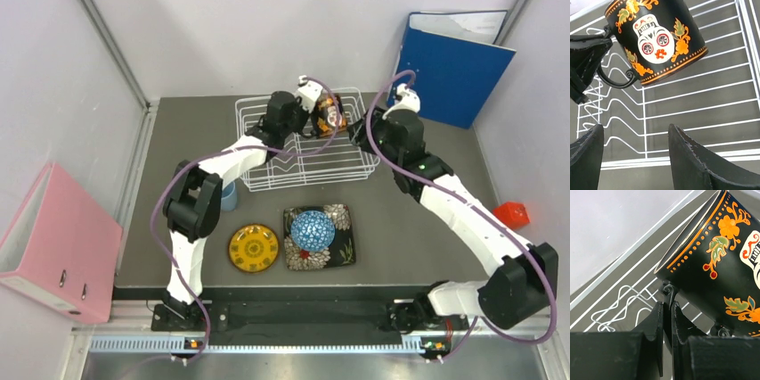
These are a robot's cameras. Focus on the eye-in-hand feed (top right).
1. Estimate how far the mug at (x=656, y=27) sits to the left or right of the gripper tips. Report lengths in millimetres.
21 millimetres right.
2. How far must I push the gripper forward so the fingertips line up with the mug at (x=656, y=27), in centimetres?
15.0 centimetres.
